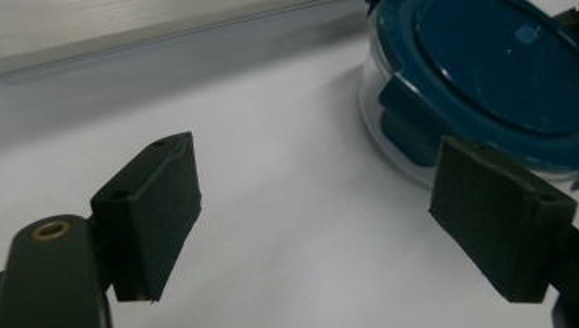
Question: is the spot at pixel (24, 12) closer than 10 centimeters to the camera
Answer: No.

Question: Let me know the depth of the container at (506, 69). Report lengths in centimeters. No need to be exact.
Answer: Roughly 19 centimeters.

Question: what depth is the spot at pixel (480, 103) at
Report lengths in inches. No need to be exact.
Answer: Roughly 7 inches.

